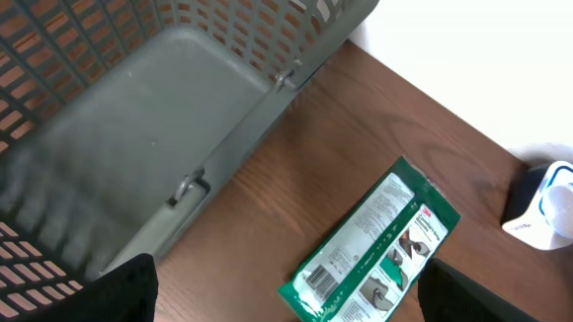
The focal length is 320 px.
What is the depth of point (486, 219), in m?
0.534
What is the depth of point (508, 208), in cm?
54.3
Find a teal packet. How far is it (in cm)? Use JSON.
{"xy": [347, 288], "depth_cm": 42.6}
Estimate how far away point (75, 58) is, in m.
0.413
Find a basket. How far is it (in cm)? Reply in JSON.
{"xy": [141, 77], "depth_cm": 48.6}
